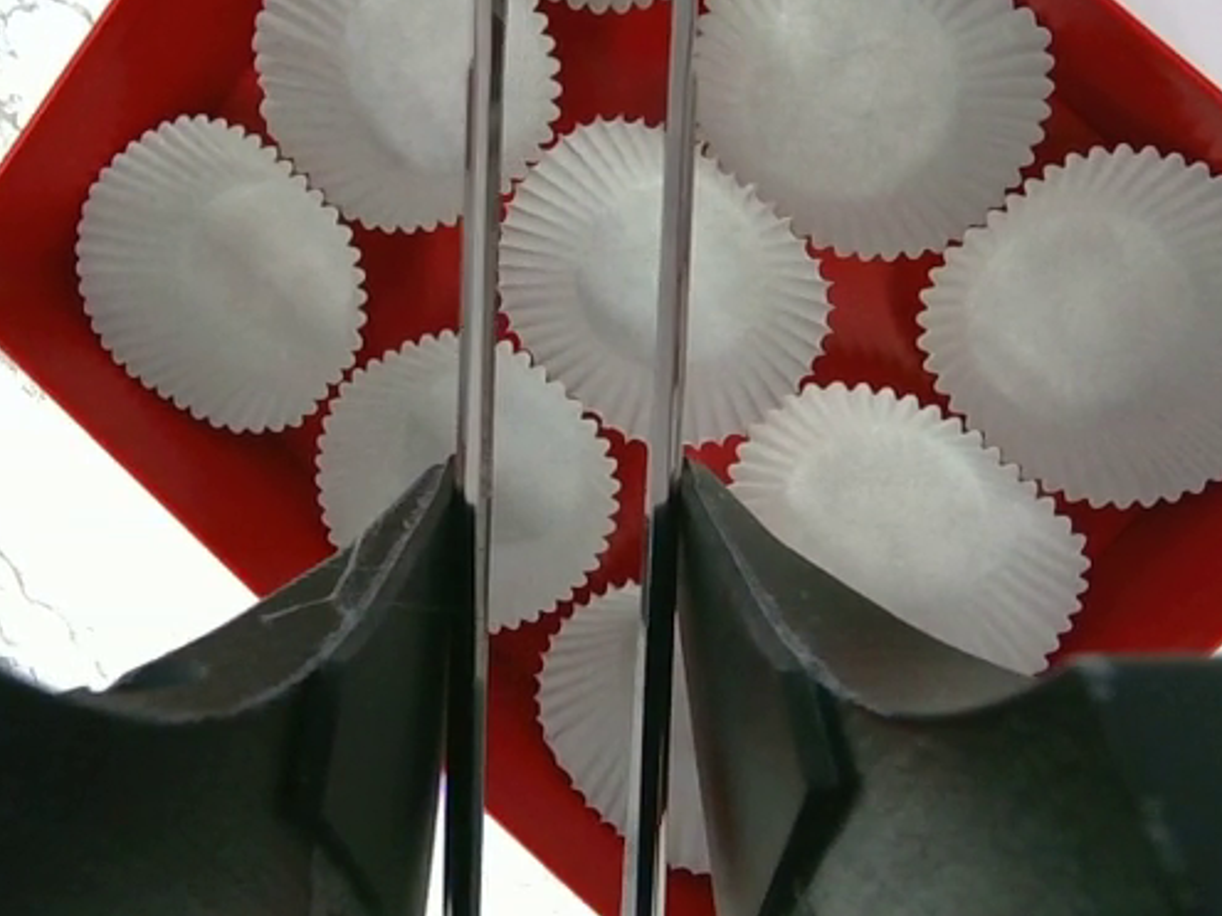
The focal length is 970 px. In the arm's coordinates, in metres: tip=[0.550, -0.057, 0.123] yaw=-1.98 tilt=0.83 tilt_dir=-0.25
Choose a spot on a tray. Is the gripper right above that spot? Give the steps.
Tray: at (1183, 571)
Spot straight below the gripper: (625, 427)
Error right in the picture ≈ 0.115 m
Error up in the picture ≈ -0.027 m
Picture right, in the arm's axes = (cos(yaw), sin(yaw)) = (cos(-1.98), sin(-1.98)) = (-0.398, -0.917)
Picture up, in the arm's axes = (-sin(yaw), cos(yaw)) = (0.917, -0.398)
Move = error right · picture right + error up · picture up = 0.115 · (-0.398, -0.917) + (-0.027) · (0.917, -0.398) = (-0.071, -0.095) m
Target = tip + move = (0.550, -0.057) + (-0.071, -0.095) = (0.479, -0.152) m
Length of the move = √((-0.071)² + (-0.095)²) = 0.119 m
Lined up (within 0.02 m)? 0.119 ≥ 0.02, so no
